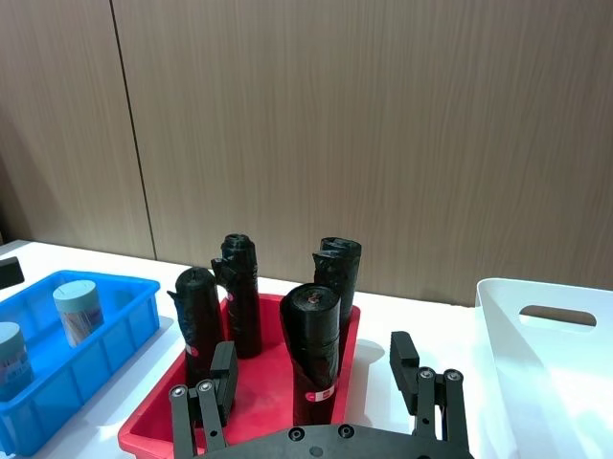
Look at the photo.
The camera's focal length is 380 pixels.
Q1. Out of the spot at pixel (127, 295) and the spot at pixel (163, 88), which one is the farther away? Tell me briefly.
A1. Farther: the spot at pixel (163, 88)

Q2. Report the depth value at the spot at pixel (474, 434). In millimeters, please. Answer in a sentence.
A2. The camera is 349 mm from the spot at pixel (474, 434).

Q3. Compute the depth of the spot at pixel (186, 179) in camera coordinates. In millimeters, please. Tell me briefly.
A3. Looks like 662 mm.

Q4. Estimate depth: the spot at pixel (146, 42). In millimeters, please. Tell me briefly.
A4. 597 mm from the camera.

